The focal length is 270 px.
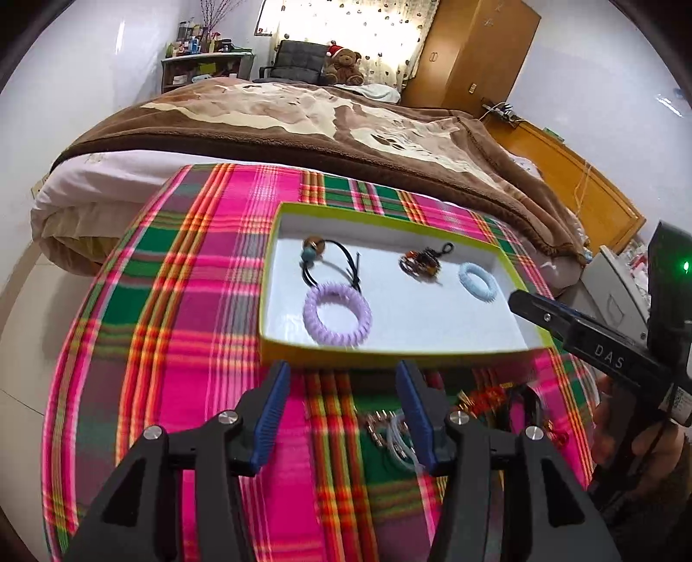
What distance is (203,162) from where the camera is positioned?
15.50 inches

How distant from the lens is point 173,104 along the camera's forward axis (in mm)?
506

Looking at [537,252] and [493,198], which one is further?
[537,252]

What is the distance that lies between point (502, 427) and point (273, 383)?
7.46 inches

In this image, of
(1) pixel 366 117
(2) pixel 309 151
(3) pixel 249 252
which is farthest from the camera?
(1) pixel 366 117

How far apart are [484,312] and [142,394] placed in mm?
315

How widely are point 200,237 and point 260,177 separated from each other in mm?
138

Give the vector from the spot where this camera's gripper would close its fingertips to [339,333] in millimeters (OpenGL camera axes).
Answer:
(-2, 9, -59)

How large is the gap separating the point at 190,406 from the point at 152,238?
16.8cm

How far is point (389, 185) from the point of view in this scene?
1.609 feet

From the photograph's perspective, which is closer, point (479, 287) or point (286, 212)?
point (286, 212)

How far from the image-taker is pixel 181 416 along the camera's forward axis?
0.422 ft

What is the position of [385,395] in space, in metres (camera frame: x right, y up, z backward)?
(0.031, -0.069, -0.176)

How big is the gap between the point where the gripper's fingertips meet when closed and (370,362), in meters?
0.047

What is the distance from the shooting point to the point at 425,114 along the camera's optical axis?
4.751ft

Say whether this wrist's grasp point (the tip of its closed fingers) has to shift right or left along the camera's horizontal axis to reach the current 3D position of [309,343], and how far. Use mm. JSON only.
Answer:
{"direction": "left", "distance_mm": 22}

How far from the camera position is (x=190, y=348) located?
0.158 m

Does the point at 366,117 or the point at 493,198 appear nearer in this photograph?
the point at 493,198

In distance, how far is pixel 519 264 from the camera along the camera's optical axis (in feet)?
1.163

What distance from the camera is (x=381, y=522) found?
4.65 inches

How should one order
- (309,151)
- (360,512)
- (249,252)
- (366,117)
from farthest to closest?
(366,117) → (309,151) → (249,252) → (360,512)

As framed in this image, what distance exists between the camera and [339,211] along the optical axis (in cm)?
25.1

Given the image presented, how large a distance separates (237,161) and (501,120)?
1.956 metres

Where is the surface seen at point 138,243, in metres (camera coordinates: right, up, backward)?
(-0.193, 0.051, -0.195)

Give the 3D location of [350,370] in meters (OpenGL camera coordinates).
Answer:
(0.006, -0.051, -0.182)

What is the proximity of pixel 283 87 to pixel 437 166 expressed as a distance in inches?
43.00

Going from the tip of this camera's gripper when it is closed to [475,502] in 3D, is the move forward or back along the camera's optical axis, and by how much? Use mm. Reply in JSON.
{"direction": "back", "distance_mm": 88}
